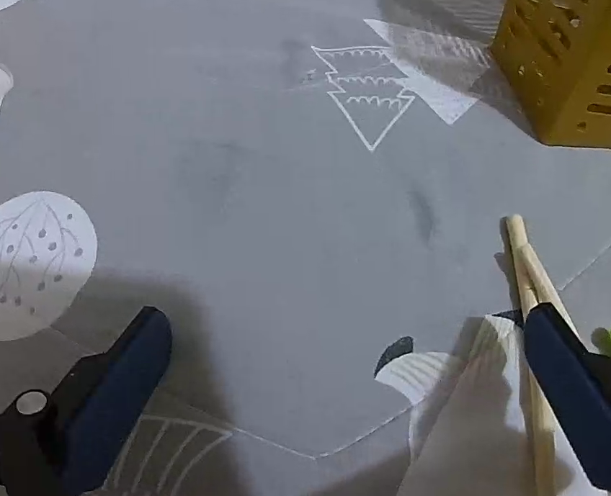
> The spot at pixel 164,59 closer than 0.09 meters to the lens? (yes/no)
No
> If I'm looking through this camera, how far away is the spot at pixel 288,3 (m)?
Approximately 0.208 meters
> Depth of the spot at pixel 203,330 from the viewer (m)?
Approximately 0.123 meters
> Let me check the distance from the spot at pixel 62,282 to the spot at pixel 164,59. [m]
Approximately 0.112 meters
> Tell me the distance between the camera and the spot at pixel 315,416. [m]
Approximately 0.112 meters
